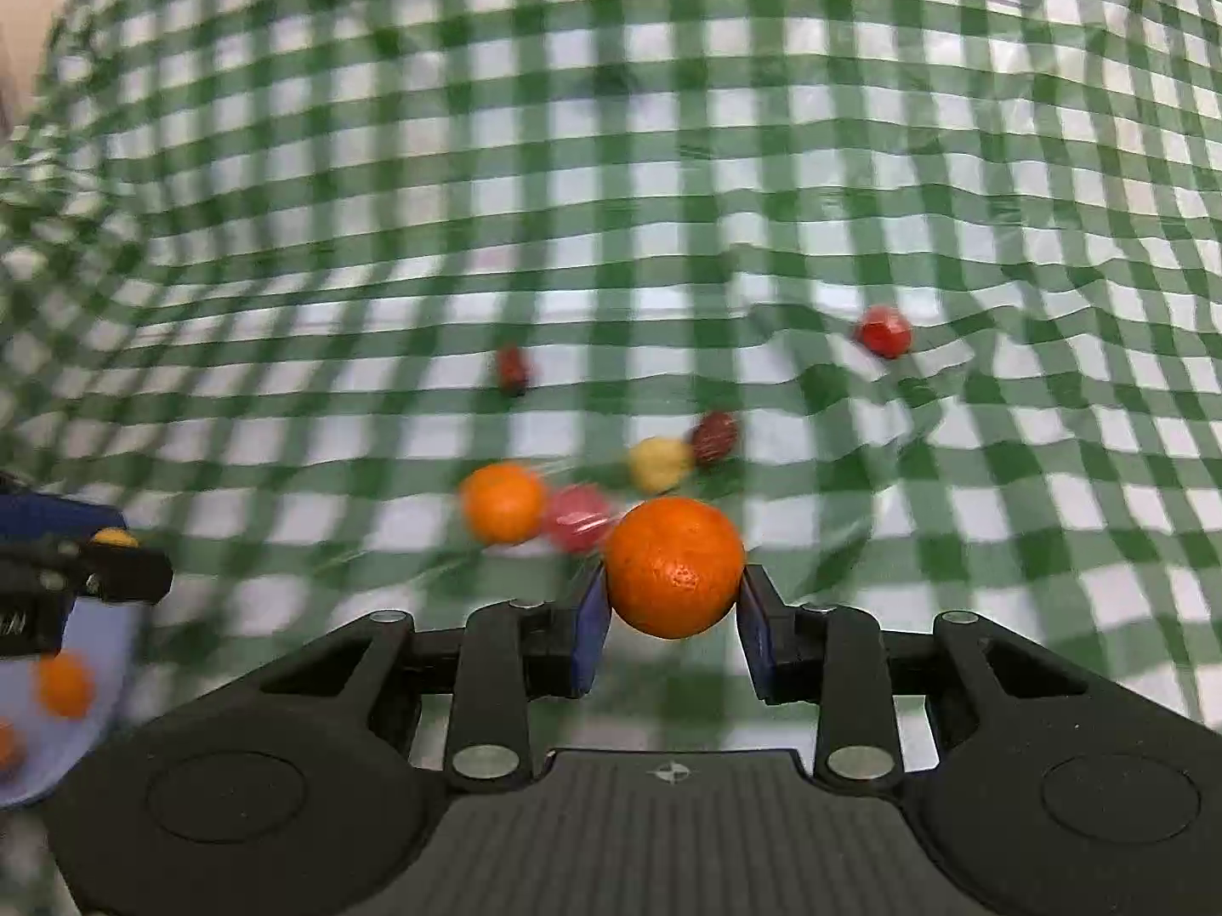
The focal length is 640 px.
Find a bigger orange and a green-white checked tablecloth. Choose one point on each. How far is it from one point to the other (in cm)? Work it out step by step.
Bigger orange: at (675, 566), depth ~ 13.5 cm
Green-white checked tablecloth: at (765, 114), depth ~ 44.5 cm
Difference in the image plane ~ 28.1 cm
Depth difference = 44.5 - 13.5 = 31.0 cm
Distance = sqrt(difference in the image plane**2 + depth difference**2) = sqrt(28.1**2 + 31.0**2) = 41.8 cm
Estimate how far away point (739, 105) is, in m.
0.45
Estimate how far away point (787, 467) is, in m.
0.31
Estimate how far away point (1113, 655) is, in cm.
21.8
